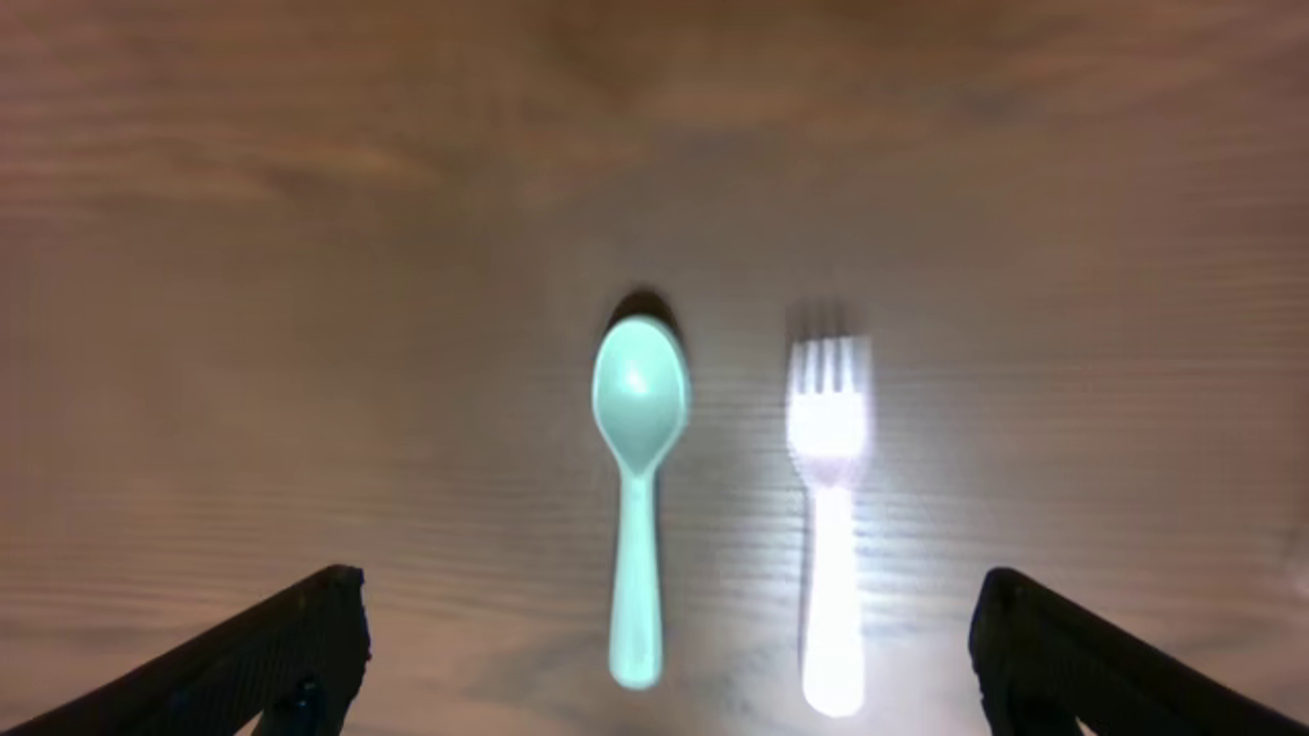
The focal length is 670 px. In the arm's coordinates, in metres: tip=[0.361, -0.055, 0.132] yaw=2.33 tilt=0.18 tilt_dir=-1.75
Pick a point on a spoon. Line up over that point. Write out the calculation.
Spoon: pixel (639, 471)
Spot straight below the gripper: (701, 347)
Gap right in the image ≈ -0.020 m
Gap up in the image ≈ -0.044 m
Image right, in the arm's axes = (cos(yaw), sin(yaw)) = (cos(2.33), sin(2.33)) = (-0.688, 0.725)
Image up, in the arm's axes = (-sin(yaw), cos(yaw)) = (-0.725, -0.688)
Move = gap right × image right + gap up × image up = -0.020 × (-0.688, 0.725) + (-0.044) × (-0.725, -0.688) = (0.046, 0.016) m
Goal = tip + move = (0.361, -0.055) + (0.046, 0.016) = (0.407, -0.039) m
Distance to move = √(0.046² + 0.016²) = 0.049 m
Lined up before the move (within 0.02 m)? 0.049 ≥ 0.02, so no
